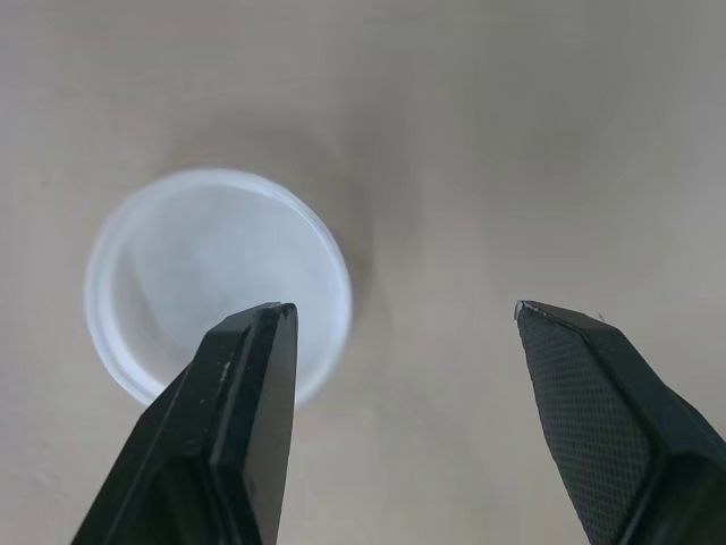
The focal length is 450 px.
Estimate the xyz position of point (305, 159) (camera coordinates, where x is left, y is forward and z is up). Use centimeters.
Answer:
(1.8, 13.1, 3.4)

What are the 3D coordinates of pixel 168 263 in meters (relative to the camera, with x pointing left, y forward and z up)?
(0.057, 0.128, 0.003)

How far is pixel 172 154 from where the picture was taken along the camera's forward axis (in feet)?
0.413

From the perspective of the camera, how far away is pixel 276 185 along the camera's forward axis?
127 mm

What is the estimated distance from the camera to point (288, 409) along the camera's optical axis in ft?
0.279

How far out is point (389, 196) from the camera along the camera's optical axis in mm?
136

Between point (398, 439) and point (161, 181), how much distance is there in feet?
0.336

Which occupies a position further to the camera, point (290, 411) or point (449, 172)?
point (449, 172)

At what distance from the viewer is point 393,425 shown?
13.3 centimetres

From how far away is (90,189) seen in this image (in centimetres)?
12.4

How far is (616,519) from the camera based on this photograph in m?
0.064

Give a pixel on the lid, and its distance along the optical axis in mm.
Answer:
[217, 284], 130 mm

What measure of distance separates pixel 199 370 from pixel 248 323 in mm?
14

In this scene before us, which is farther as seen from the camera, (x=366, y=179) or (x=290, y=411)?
(x=366, y=179)

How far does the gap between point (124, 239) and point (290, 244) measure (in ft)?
0.155

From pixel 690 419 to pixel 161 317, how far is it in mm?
125

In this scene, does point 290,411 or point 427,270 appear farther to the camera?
point 427,270

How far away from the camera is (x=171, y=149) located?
0.412 ft
